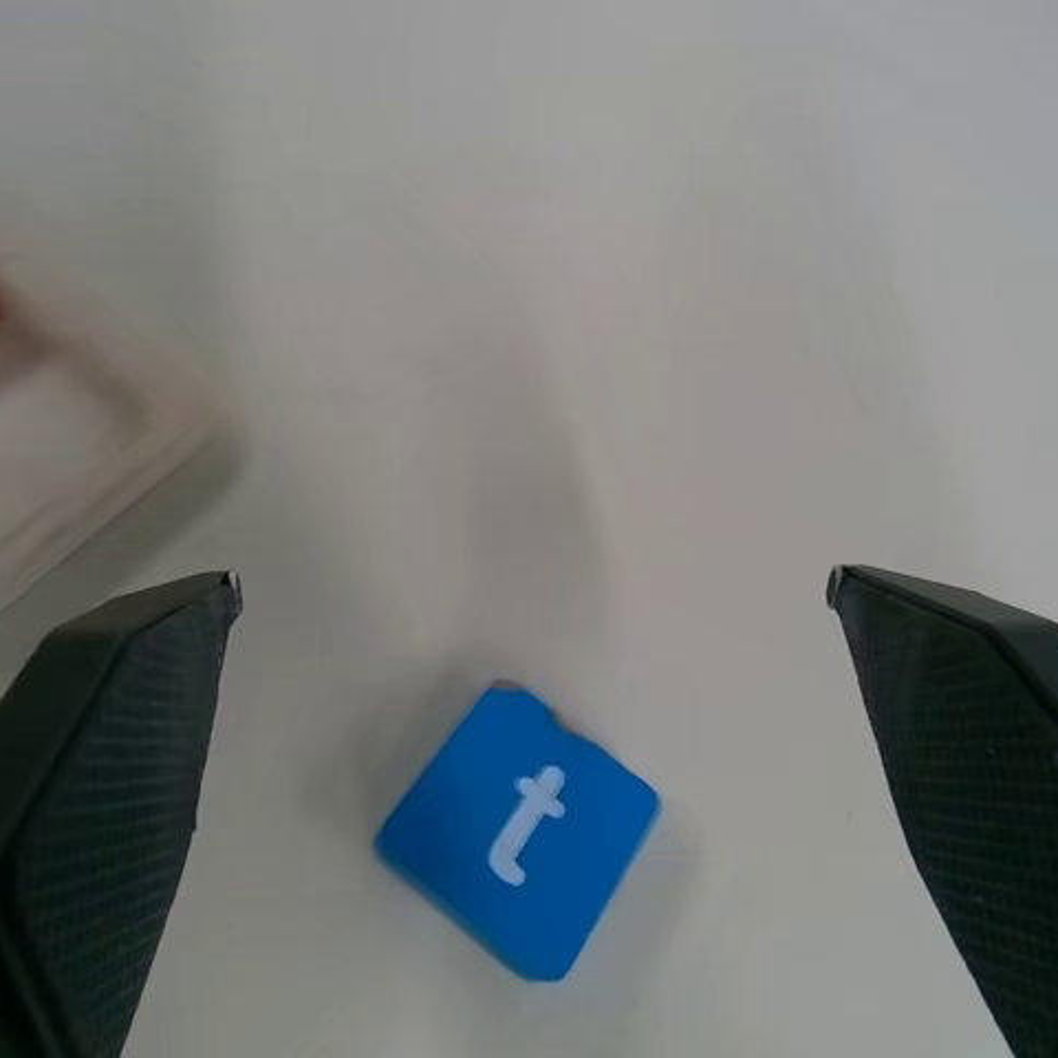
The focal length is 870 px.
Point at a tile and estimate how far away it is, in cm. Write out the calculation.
Pixel: (521, 829)
Endpoints: (456, 923), (594, 743)
Apparent span = √((594 − 456)² + (923 − 743)²) = 227 px
Actual span ≈ 3.4 cm
Distance = focal length × actual span ÷ apparent span = 870 × 3.4 ÷ 227 = 13.0 cm
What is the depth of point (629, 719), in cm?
14.6
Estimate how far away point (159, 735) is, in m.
0.078
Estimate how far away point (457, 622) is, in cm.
14.9
